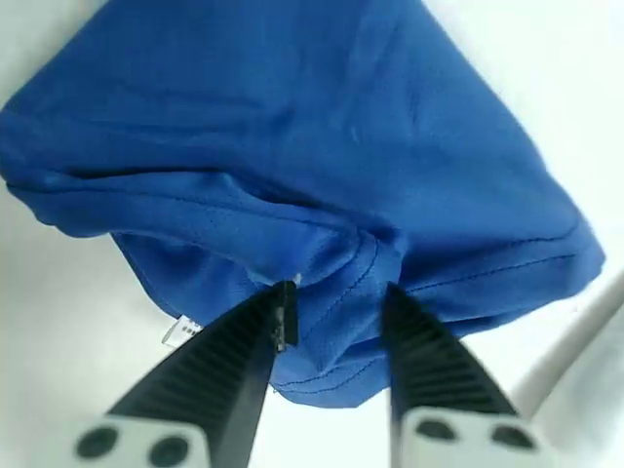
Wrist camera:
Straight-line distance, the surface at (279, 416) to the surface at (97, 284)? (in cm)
That's roughly 9.7 cm.
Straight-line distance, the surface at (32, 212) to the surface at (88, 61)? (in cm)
That's roughly 5.5 cm.
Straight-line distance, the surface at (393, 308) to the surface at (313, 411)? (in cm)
That's roughly 10.2 cm.
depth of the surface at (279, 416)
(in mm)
The surface at (279, 416) sits about 200 mm away.
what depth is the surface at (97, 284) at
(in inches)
It's roughly 7.0 in from the lens.
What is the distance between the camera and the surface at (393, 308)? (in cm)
The depth is 12.0 cm.
